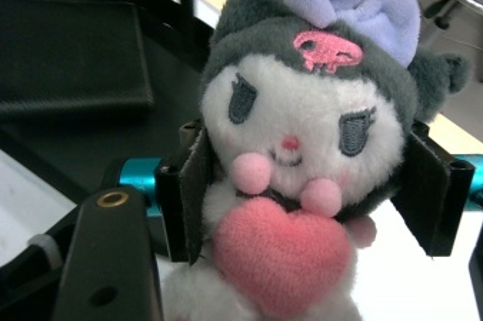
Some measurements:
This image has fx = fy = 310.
Could you tell me whether the pink heart would fit into a gap 6 centimetres wide?
yes
the depth at the pink heart? Round it. Write numbers in words.
eight centimetres
Say the depth of the plush toy. Round it. Write numbers in words.
eight centimetres
